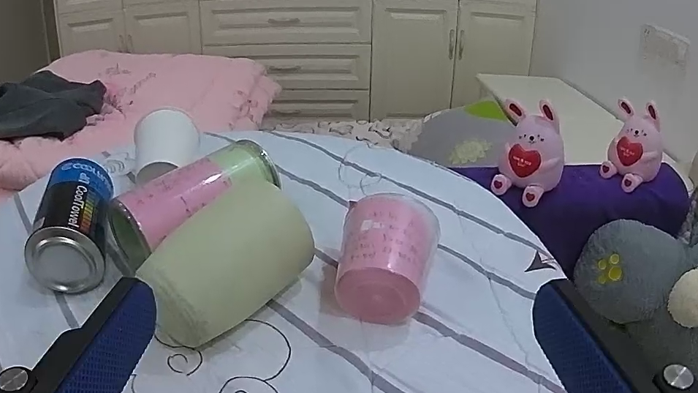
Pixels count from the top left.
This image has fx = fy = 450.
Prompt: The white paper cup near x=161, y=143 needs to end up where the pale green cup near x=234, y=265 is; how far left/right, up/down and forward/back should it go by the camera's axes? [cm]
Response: right by 11, then down by 8, then back by 14

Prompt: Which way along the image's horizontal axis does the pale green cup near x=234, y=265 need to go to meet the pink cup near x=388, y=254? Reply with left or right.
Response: right

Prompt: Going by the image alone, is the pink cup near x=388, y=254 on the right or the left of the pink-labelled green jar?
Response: right

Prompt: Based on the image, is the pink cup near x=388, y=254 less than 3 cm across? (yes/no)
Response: No

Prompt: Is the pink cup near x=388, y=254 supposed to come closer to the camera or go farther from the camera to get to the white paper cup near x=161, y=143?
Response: farther

